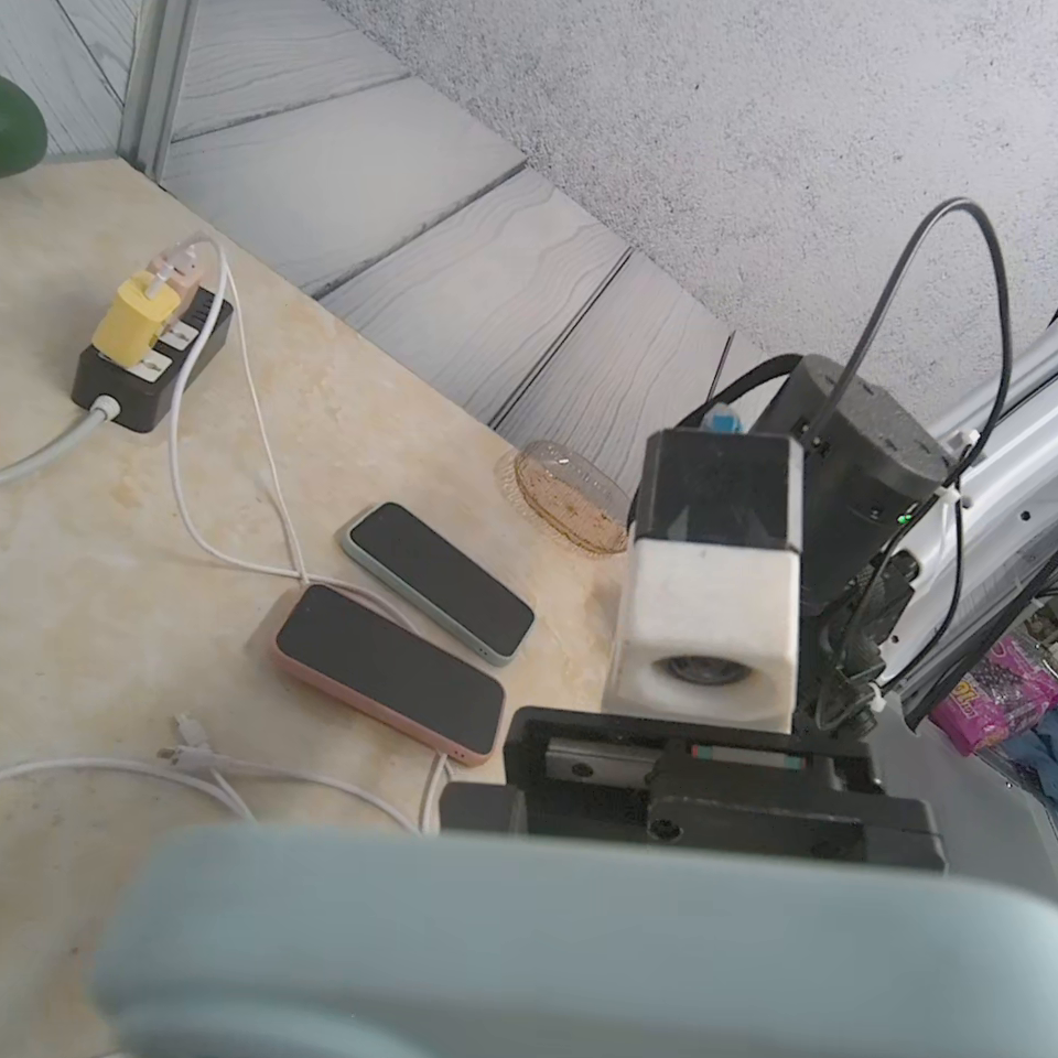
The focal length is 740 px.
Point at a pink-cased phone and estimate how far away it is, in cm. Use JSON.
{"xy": [389, 672], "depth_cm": 44.7}
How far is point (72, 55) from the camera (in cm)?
53.3
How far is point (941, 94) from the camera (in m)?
0.740
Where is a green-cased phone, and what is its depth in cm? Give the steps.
Position in the image: (436, 574)
Edges: (357, 518), (521, 641)
Size in the image = sqrt((521 - 357)^2 + (641 - 518)^2) = 205 px
Real size ≈ 14.2 cm
Distance = focal length * real size / size in the image = 740 * 14.2 / 205 = 51.3 cm
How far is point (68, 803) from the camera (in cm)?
32.1
